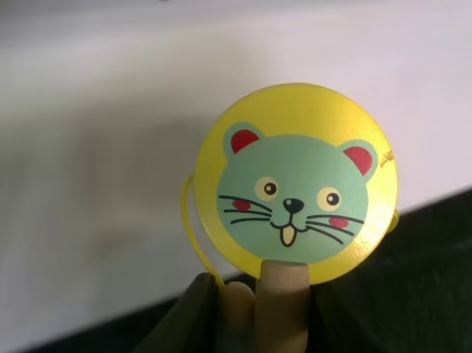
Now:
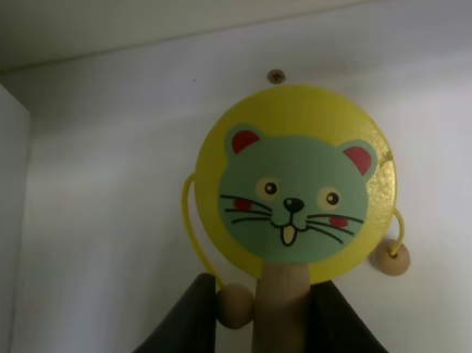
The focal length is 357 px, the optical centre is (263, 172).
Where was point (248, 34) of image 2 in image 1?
out of view
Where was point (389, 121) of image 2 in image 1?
[235, 24]
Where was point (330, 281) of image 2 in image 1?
on the gripper
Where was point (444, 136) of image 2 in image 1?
[271, 36]
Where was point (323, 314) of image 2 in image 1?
on the gripper
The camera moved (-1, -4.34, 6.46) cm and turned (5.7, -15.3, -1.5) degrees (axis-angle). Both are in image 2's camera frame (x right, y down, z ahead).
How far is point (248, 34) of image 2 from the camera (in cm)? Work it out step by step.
Same point in image 1: out of view, so can't triangulate
Depth by eye ≈ 16.3 cm
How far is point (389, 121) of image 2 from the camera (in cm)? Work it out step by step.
Same point in image 1: (235, 24)
Lens distortion: small
With the camera's turn undone = (235, 24) rotated by (-5.7, 15.3, 1.5) degrees = (334, 63)
Parallax in y = 63 - 121 = -58 px
Pixels from centre = 63 - 172 = -109 px
Depth = (focal length × move down - pixels from centre × move ahead) / parallax = (357 × (-4.34) - (-109) × 6.46) / (-58) = (-1549.38 - (-704.14)) / (-58) = -845.24 / (-58) = 14.6 cm
